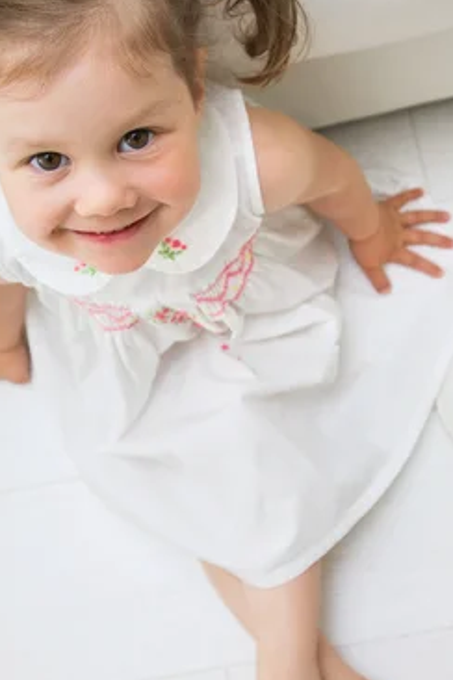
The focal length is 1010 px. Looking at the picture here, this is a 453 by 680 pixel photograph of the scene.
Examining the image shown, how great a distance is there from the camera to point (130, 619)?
45.2 inches

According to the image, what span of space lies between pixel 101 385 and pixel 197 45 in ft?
1.32

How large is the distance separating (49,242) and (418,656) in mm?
635

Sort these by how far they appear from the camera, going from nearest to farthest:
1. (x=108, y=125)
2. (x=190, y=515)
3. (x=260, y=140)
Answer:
(x=108, y=125), (x=260, y=140), (x=190, y=515)

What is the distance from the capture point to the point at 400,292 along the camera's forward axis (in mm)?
1152

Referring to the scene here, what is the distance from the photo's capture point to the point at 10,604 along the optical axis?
1172 millimetres

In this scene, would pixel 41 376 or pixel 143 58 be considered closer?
pixel 143 58

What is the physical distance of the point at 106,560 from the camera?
45.8 inches

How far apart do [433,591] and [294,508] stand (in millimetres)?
202

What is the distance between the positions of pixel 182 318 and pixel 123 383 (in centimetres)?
10

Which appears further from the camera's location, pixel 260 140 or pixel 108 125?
pixel 260 140

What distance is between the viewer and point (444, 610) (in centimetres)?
111

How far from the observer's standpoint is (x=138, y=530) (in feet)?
3.80

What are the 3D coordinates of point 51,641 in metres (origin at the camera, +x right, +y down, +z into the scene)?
(-0.20, 0.35, 1.16)

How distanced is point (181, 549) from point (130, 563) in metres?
0.09

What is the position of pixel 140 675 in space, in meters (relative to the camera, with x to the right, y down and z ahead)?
(-0.10, 0.38, 1.13)

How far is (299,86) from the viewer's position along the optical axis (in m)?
1.06

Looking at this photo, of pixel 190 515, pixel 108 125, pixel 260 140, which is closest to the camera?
pixel 108 125

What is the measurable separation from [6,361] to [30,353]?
0.10 ft

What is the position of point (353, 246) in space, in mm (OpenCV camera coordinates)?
(140, -103, 1124)

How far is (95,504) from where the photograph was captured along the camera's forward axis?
118 cm

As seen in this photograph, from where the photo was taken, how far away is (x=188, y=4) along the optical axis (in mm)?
749

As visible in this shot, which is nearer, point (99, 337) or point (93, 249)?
point (93, 249)
